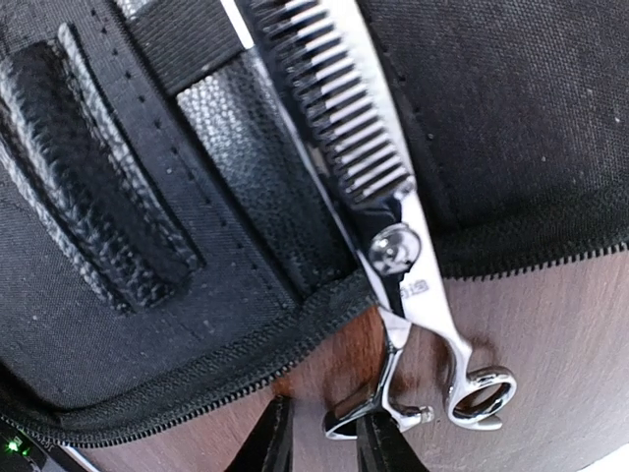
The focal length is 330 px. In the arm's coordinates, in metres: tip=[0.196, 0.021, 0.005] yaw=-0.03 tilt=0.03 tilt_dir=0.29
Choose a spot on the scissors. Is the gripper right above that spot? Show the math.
Scissors: at (317, 56)
Spot straight below the gripper: (324, 412)
Offset right in the picture ≈ -0.001 m
Offset up in the picture ≈ 0.092 m
Picture right, in the arm's axes = (cos(yaw), sin(yaw)) = (cos(-0.03), sin(-0.03)) = (1.000, -0.030)
Picture up, in the arm's axes = (-sin(yaw), cos(yaw)) = (0.030, 1.000)
Move = offset right × picture right + offset up × picture up = -0.001 × (1.000, -0.030) + 0.092 × (0.030, 1.000) = (0.002, 0.092) m
Target = tip + move = (0.196, 0.021) + (0.002, 0.092) = (0.198, 0.113) m
Length of the move = √(0.002² + 0.092²) = 0.092 m
Lined up (within 0.02 m)? 0.092 ≥ 0.02, so no
